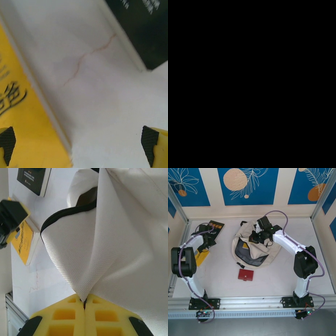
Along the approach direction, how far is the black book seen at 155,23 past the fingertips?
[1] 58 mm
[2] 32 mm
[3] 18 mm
1
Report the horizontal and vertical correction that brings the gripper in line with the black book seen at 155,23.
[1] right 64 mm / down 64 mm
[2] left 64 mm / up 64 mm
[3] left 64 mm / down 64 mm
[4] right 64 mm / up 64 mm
4
